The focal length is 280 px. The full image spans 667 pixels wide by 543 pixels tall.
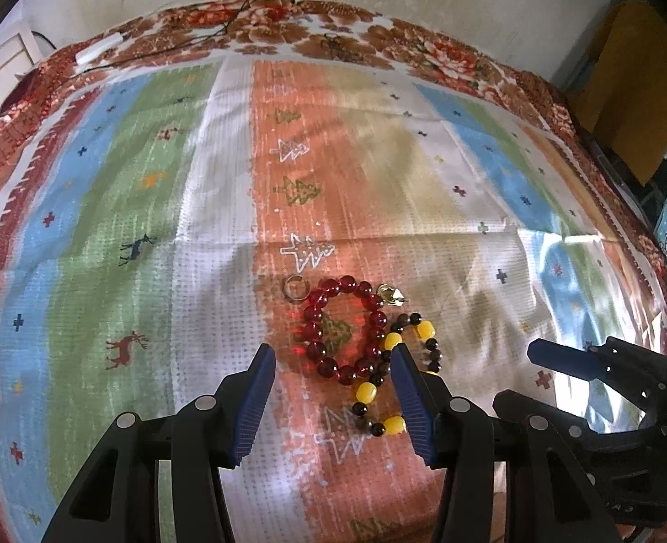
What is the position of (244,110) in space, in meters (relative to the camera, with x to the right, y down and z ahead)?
(-0.111, -0.204, 0.300)

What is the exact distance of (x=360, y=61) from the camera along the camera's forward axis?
47.9 cm

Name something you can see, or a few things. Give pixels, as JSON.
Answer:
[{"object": "black-and-yellow beaded bracelet", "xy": [371, 388]}]

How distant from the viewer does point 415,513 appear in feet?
0.43

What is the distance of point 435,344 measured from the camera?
0.19m

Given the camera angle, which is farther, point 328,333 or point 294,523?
point 328,333

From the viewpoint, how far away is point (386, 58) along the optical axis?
52.5cm

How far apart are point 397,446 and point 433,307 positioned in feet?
0.37

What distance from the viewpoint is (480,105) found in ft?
1.74

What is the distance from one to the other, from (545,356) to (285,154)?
0.29 metres

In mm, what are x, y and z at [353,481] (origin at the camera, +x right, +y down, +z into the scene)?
(12, 130, 139)

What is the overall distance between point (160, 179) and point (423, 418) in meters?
0.28

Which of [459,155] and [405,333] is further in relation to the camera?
[459,155]

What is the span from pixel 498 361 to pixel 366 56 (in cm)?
64.8

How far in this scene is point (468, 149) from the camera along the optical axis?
0.37 metres

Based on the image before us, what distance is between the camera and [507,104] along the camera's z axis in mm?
629

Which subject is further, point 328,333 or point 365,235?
point 365,235

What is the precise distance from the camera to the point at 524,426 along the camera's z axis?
6.0 centimetres
